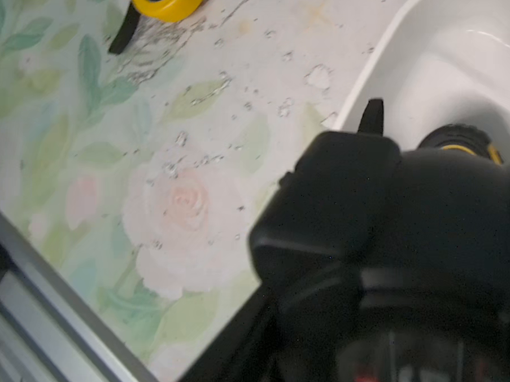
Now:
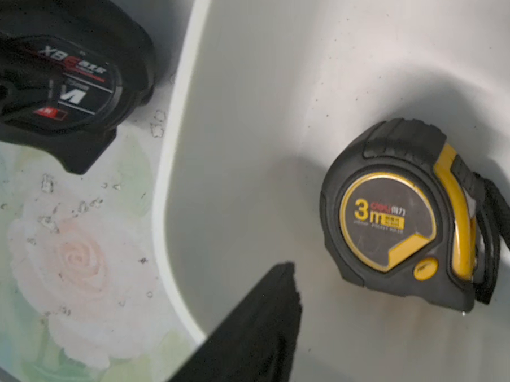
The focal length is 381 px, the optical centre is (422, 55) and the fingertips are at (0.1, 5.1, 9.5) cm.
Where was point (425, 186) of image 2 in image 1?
[483, 158]
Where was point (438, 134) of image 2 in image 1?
[487, 135]
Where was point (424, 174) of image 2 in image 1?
[483, 152]
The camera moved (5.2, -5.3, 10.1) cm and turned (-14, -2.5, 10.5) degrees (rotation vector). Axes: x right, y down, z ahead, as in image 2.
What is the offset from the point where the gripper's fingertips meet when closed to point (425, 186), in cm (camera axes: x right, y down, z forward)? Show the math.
Same point in image 1: (483, 158)
Lens distortion: small
Without the rotation = (483, 158) rotated by (14, 2.5, -10.5) degrees = (507, 50)
Shift in y = 50 − 186 = -136 px
Pixels from centre = 50 − 55 = -5 px
Depth = (focal length × move down − pixels from centre × move ahead) / shift = (381 × (-5.3) − (-5) × 10.1) / (-136) = (-2019.3 − (-50.5)) / (-136) = -1968.8 / (-136) = 14.5 cm
Right of the camera ≈ 0.1 cm
Down from the camera ≈ 4.7 cm
Offset = (right, down, depth) − fingertips = (0.1, 4.7, 14.5) − (0.1, 5.1, 9.5) = (0.0, -0.4, 5.0) cm
Would the fingertips close on that exact spot? no
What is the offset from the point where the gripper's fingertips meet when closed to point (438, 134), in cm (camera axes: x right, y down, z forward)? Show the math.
Same point in image 1: (487, 135)
Lens distortion: small
Without the rotation = (487, 135) rotated by (14, 2.5, -10.5) degrees = (508, 27)
Shift in y = 27 − 134 = -107 px
Pixels from centre = 27 − 55 = -28 px
Depth = (focal length × move down − pixels from centre × move ahead) / shift = (381 × (-5.3) − (-28) × 10.1) / (-107) = (-2019.3 − (-282.8)) / (-107) = -1736.5 / (-107) = 16.2 cm
Right of the camera ≈ 0.7 cm
Down from the camera ≈ 3.2 cm
Offset = (right, down, depth) − fingertips = (0.7, 3.2, 16.2) − (0.1, 5.1, 9.5) = (0.6, -1.9, 6.7) cm
Would the fingertips close on that exact spot? no
